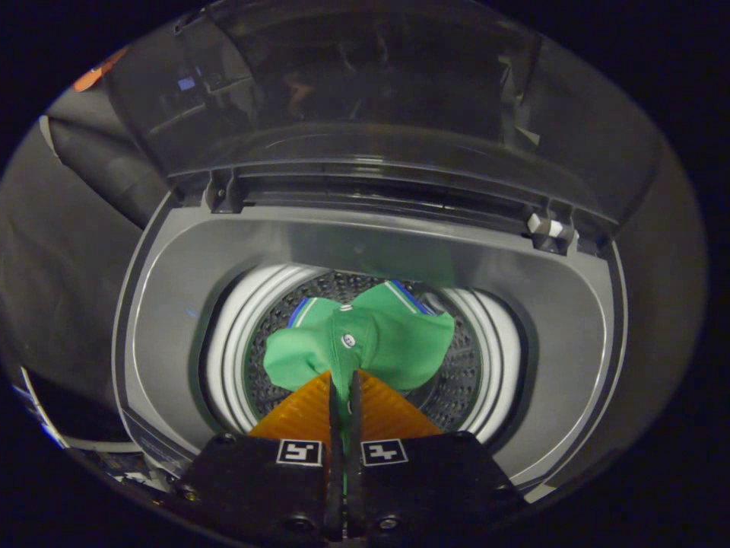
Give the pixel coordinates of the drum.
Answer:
(463, 373)

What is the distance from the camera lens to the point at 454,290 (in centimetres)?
19.2

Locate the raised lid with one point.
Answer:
[349, 91]

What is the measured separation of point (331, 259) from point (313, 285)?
1.61 inches

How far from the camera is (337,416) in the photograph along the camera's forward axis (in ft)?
0.292

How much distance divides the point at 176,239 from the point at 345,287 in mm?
151

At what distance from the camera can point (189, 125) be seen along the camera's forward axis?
99mm

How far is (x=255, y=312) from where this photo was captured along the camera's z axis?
20.5 centimetres

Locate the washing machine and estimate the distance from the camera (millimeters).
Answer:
(174, 304), 159 millimeters

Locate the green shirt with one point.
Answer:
[379, 342]

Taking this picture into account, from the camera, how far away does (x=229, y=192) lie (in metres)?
0.151

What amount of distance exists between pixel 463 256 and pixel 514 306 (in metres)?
0.073

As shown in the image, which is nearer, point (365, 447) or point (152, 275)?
point (365, 447)

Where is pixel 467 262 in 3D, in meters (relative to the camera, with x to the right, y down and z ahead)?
(0.068, -0.009, 0.154)

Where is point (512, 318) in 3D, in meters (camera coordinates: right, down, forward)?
(0.120, 0.041, 0.170)

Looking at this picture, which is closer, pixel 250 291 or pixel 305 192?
pixel 305 192

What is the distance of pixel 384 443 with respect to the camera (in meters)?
0.062

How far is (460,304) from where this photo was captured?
18.8 cm

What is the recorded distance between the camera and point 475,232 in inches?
5.39

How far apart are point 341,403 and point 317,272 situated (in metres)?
0.137

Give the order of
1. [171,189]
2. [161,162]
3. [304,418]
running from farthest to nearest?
[171,189], [161,162], [304,418]
